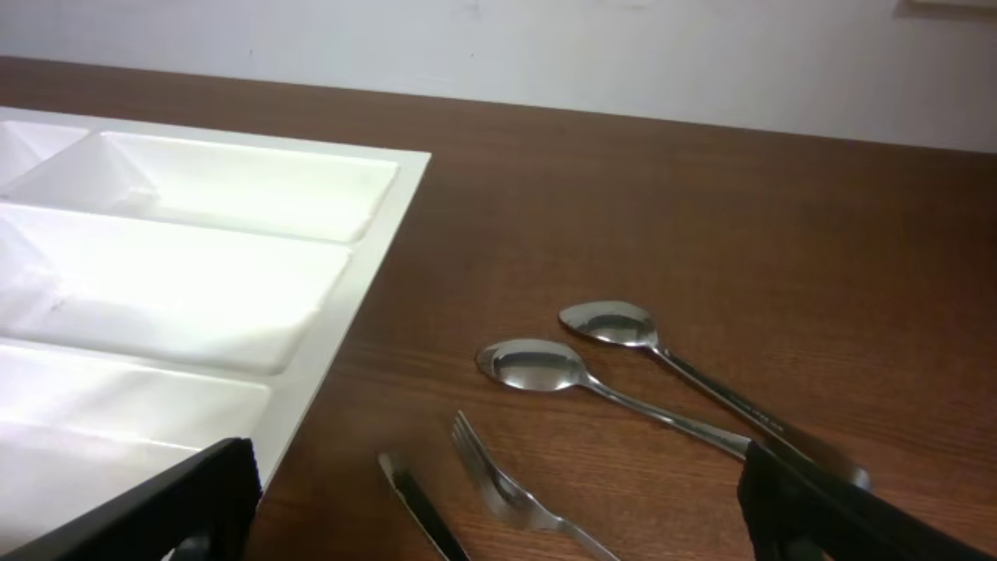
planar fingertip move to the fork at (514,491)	Right: 0.9cm, then down: 12.2cm
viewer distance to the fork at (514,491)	24.2cm
